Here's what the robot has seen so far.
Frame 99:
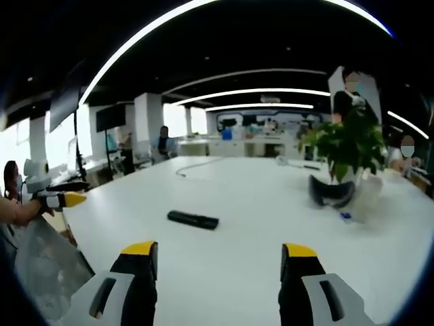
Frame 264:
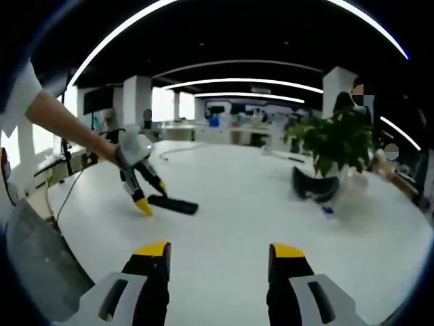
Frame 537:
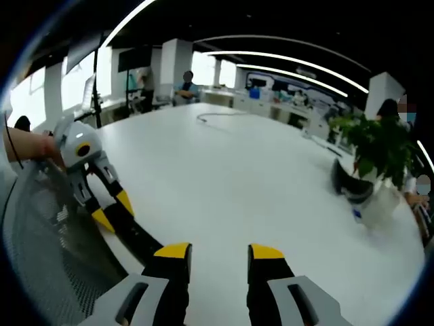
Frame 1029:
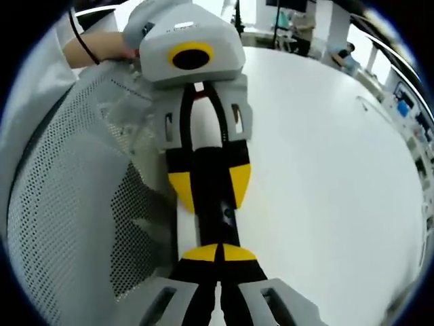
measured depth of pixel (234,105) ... 0.1 metres
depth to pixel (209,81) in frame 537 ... 4.5 metres
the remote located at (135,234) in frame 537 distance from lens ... 0.2 metres
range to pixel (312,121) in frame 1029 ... 0.2 metres
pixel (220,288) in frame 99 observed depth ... 0.2 metres
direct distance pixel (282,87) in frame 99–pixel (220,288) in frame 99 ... 4.9 metres
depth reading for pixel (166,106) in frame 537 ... 2.8 metres
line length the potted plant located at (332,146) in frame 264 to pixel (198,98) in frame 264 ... 5.8 metres
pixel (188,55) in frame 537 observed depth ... 2.9 metres
